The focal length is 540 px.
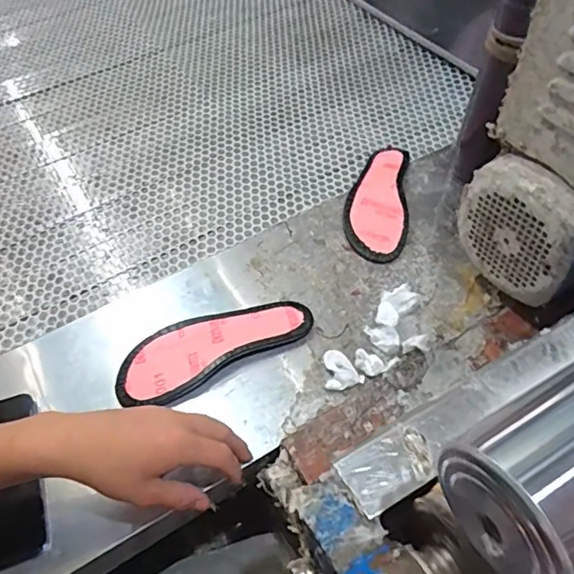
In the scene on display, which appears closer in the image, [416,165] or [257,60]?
[416,165]

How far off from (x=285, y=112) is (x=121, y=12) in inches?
19.65

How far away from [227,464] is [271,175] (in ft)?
1.547

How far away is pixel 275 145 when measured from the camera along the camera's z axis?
84.7 centimetres

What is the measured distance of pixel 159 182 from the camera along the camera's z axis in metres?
0.800

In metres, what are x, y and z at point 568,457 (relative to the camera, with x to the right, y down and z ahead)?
(0.088, 0.053, 0.170)

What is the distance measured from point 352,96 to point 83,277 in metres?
0.548

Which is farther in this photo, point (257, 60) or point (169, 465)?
point (257, 60)

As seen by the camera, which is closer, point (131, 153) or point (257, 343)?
point (257, 343)

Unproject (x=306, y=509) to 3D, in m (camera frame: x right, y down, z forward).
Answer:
(0.009, 0.096, 0.232)

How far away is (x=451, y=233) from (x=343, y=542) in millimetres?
528

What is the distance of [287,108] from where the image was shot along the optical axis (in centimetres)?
90.5

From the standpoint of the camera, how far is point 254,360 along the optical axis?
1.914 feet

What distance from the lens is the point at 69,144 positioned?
0.851 meters

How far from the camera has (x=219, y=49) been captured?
1.019 meters

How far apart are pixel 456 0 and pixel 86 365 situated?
3.788ft

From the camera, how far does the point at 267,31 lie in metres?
1.055

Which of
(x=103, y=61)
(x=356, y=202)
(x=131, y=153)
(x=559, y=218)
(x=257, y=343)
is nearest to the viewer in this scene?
(x=559, y=218)

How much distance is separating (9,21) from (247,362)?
98.5 centimetres

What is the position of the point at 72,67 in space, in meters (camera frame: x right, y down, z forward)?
(-0.393, -0.403, 0.968)

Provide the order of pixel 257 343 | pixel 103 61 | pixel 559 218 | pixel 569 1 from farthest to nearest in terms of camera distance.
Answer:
pixel 103 61 → pixel 257 343 → pixel 559 218 → pixel 569 1

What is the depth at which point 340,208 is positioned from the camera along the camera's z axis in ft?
2.312

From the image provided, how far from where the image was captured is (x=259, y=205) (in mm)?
768
